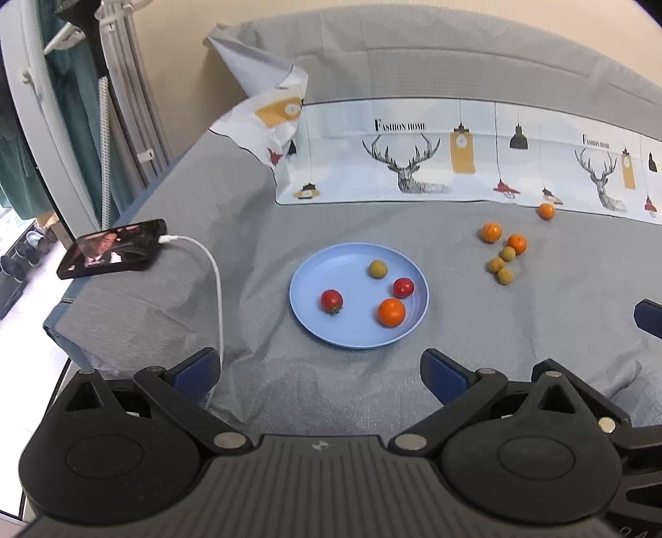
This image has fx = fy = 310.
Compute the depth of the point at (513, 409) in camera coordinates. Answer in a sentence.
Its depth is about 3.1 in.
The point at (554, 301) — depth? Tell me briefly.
15.5 in.
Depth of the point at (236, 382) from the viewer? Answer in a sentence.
Its depth is about 13.7 in.
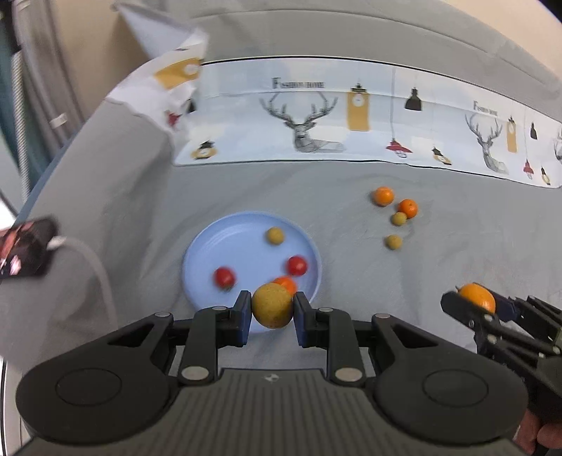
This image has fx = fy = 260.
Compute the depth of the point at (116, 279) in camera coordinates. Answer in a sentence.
Its depth is about 11.5 in.
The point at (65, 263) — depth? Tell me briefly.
8.6 in.
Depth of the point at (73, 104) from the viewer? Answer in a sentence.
Its depth is about 25.2 in.
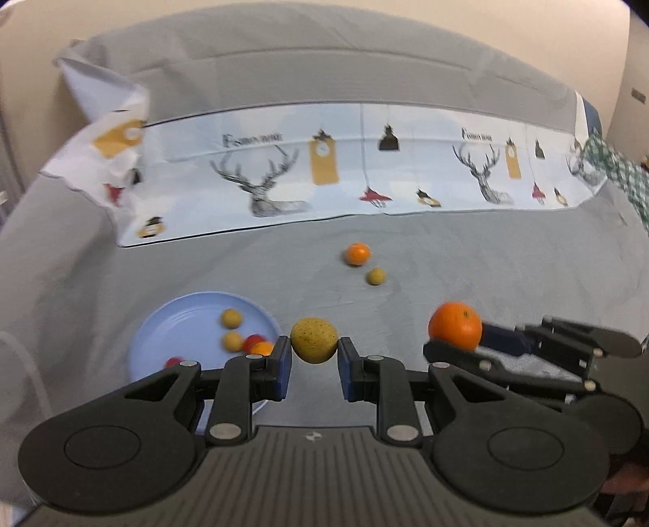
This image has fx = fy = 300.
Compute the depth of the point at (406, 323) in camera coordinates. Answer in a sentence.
Its depth is about 16.3 in.
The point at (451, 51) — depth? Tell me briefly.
22.3 in.
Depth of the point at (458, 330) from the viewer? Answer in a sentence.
Its depth is about 7.1 in.
